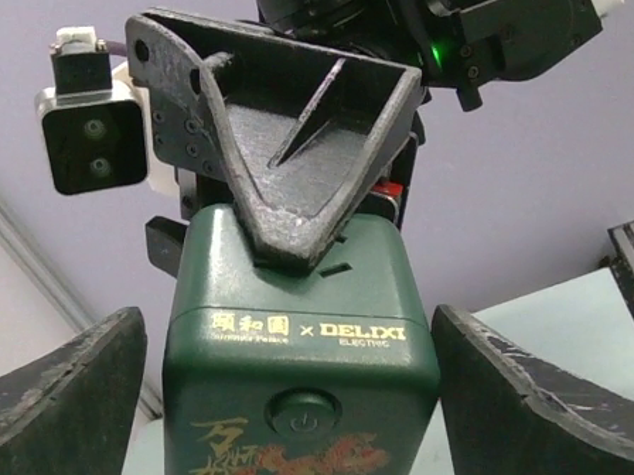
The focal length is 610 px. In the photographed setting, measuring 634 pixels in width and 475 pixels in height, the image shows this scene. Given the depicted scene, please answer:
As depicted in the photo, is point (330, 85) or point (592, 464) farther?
point (330, 85)

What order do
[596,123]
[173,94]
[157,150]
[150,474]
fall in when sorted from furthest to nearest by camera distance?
[150,474] > [596,123] > [157,150] > [173,94]

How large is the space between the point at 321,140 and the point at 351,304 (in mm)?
58

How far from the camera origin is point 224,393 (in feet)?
0.39

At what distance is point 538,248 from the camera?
29.88 inches

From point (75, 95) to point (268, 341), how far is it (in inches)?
6.78

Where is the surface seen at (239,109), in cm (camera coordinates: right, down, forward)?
(-2.3, -3.8, 18.2)

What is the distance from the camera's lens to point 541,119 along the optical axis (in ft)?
2.25

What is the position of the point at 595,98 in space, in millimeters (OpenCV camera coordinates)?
(301, -151, 667)

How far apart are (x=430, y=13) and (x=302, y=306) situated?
0.623ft

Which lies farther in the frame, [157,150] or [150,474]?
[150,474]

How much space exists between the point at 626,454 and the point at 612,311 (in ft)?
2.06

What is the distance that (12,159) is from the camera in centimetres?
81.8

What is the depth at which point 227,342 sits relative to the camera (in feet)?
0.39

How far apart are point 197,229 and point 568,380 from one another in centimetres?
8.8

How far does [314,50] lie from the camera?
18.8 cm

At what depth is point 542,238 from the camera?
0.75m

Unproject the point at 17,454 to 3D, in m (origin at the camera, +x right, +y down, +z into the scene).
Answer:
(-0.040, 0.029, 0.079)

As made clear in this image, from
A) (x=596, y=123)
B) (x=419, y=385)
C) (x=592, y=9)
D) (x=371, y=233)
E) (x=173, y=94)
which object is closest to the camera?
(x=419, y=385)

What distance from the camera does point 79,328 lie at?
916 millimetres

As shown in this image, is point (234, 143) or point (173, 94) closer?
point (234, 143)

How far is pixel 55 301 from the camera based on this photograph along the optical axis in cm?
89.4
